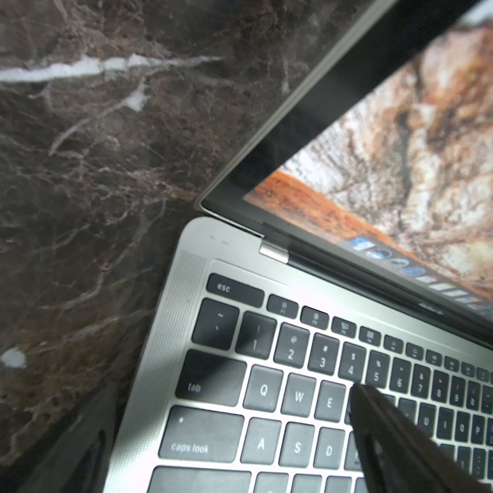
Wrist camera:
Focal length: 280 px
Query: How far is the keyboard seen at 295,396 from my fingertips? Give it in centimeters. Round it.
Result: 4 cm
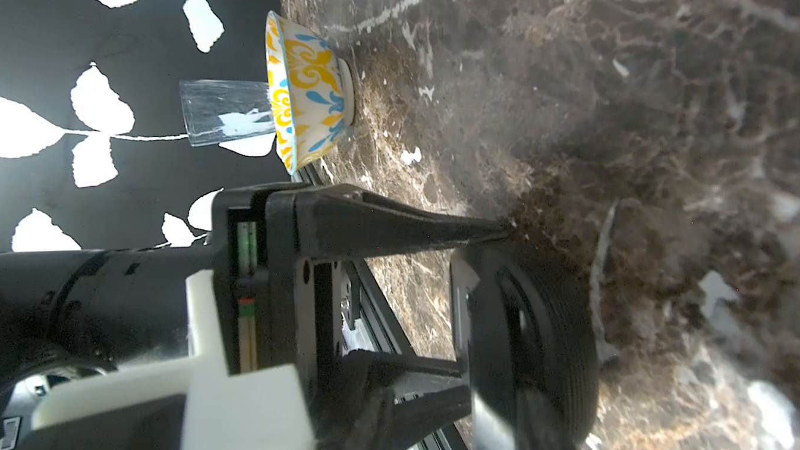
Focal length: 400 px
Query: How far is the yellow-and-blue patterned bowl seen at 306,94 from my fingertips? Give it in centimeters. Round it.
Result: 24 cm
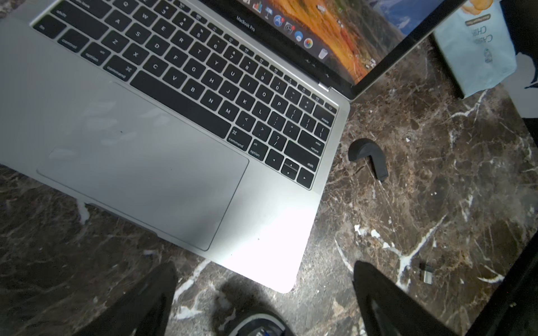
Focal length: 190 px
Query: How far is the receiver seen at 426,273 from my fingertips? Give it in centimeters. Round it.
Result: 24 cm
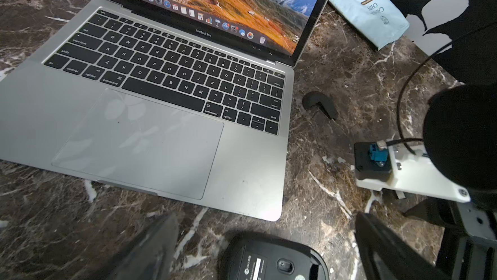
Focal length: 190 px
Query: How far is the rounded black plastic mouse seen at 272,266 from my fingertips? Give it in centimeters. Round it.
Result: 10 cm
